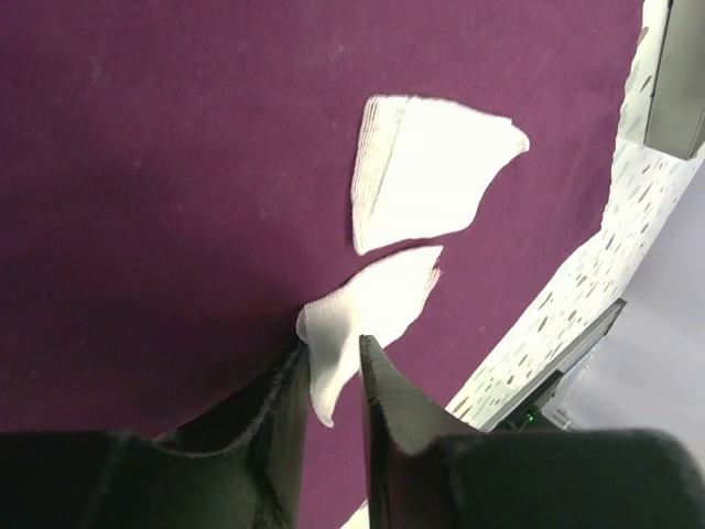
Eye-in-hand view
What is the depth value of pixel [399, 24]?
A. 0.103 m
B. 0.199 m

A. 0.103 m

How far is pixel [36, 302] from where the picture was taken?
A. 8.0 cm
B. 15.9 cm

A. 8.0 cm

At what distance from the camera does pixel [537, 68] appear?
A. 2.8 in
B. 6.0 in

B. 6.0 in

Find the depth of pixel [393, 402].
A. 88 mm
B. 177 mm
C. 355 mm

A. 88 mm

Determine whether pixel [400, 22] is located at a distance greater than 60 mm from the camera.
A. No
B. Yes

B. Yes

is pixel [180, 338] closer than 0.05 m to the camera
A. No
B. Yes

A. No

